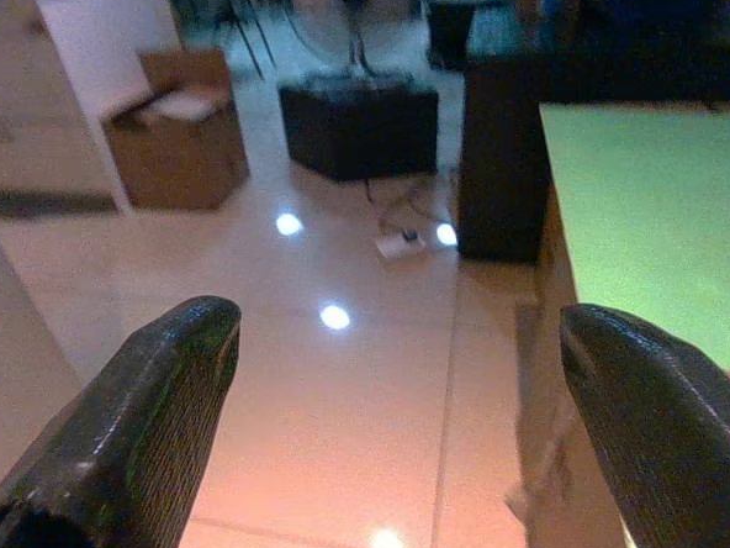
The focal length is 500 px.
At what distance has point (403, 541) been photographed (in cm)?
75.8

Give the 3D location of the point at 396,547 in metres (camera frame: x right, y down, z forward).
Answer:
(0.048, 0.415, 0.751)

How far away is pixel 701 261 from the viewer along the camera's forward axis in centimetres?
43.6

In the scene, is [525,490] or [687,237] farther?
[525,490]

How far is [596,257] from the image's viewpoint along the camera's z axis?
0.440 metres

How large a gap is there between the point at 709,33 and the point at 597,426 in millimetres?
1209

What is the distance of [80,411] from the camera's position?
6.3 centimetres

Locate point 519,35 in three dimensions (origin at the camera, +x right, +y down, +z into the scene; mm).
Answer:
(328, -507, 1062)

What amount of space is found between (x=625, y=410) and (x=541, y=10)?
1.336m

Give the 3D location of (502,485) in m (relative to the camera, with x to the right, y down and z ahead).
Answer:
(0.225, 0.347, 0.813)

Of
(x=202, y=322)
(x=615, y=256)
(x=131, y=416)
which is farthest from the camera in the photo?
(x=615, y=256)

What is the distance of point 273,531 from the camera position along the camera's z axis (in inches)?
30.37

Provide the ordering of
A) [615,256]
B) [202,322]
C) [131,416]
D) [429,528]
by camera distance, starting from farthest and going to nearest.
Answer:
[429,528], [615,256], [202,322], [131,416]

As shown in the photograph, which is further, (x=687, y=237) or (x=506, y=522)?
(x=506, y=522)

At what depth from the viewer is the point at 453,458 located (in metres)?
0.849

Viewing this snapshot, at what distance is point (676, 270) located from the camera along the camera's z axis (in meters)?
0.425

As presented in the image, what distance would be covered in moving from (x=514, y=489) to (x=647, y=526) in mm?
824

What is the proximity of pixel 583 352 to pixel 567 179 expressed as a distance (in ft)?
1.684

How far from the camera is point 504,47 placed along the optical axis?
0.987 metres

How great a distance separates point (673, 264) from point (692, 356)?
1.379 feet

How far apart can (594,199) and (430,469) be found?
53.2cm

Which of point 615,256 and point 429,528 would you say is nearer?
point 615,256

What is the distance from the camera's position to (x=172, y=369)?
7.1 centimetres
